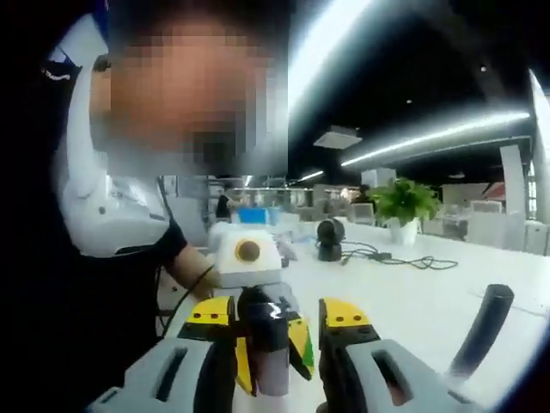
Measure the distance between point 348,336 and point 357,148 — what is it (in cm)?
514.9

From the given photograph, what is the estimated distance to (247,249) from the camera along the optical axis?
0.629ft

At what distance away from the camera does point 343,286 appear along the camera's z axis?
0.39 m

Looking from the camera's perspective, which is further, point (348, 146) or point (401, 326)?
point (348, 146)

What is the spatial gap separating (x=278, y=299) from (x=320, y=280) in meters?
0.28

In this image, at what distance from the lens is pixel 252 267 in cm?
19.2

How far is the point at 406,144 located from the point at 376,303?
174.21 inches

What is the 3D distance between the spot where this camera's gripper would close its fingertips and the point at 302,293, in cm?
26.4

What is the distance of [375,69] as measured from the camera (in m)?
1.67

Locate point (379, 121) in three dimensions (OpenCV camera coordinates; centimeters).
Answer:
(196.1, -188.2, 304.7)

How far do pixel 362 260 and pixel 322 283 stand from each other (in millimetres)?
237

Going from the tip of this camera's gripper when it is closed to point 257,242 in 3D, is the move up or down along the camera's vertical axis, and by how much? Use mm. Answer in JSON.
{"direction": "up", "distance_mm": 24}

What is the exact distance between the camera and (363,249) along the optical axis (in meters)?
0.71

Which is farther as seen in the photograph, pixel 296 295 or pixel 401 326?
pixel 296 295

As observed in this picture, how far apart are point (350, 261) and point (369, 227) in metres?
0.95

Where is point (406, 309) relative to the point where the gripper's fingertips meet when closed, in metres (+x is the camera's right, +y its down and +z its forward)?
(0.215, 0.122, 0.120)

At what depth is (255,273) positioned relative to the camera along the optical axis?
0.635ft

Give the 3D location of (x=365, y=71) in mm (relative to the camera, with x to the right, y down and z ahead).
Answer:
(1131, -1959, 1773)

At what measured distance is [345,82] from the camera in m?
2.12

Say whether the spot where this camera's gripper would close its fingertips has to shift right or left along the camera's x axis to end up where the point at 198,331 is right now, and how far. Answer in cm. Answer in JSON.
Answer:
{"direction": "left", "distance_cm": 4.9}

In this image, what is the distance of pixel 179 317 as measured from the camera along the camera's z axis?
0.779 ft

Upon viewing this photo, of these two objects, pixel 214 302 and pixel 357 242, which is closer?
pixel 214 302

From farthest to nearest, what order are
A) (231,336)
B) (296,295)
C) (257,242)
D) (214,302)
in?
(296,295)
(257,242)
(214,302)
(231,336)

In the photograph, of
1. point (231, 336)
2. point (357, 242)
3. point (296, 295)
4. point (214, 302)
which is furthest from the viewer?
point (357, 242)

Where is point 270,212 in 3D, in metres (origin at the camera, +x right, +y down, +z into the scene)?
(-0.118, -0.003, 1.584)

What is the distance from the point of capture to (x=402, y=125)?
2.89 meters

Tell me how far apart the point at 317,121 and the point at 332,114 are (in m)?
0.42
